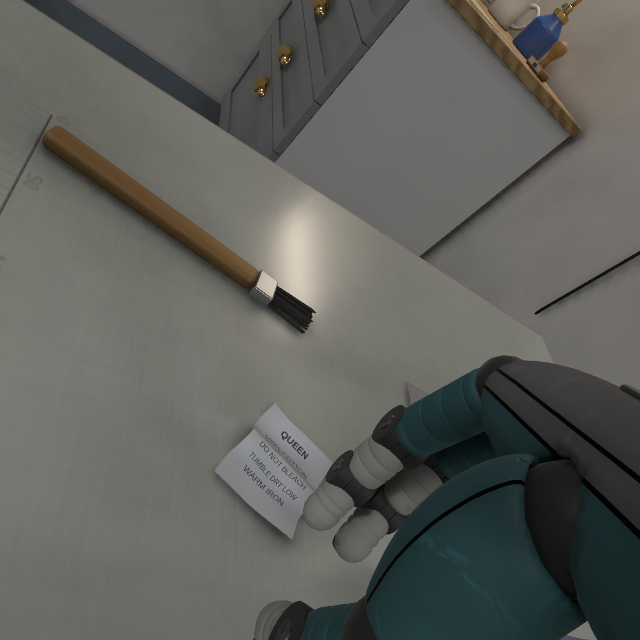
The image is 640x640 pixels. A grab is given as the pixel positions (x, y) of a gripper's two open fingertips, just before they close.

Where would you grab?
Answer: [[178, 260], [201, 225]]

